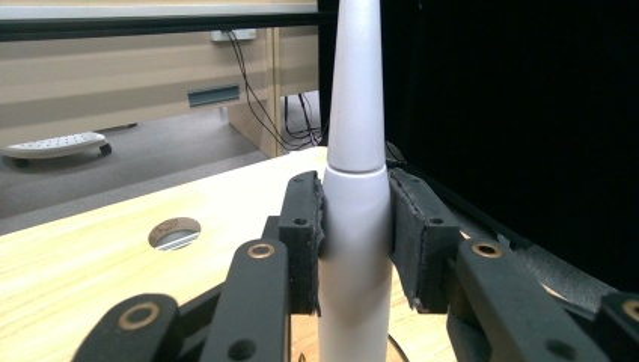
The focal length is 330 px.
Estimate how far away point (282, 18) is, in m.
1.021
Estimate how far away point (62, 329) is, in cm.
23.6
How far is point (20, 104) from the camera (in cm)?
100.2
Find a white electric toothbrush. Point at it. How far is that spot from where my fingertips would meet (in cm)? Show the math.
Where the fingertips would meet: at (347, 202), depth ≈ 11.4 cm
White electric toothbrush: at (353, 261), depth ≈ 9.7 cm
Ahead = object depth - fingertip depth = 9.7 - 11.4 = -1.7 cm
Right of the fingertips ≈ 0.0 cm
Down from the fingertips ≈ 1.6 cm
Distance = √(ahead² + right² + down²) = √((-1.7)² + 0.0² + 1.6²) = 2.3 cm
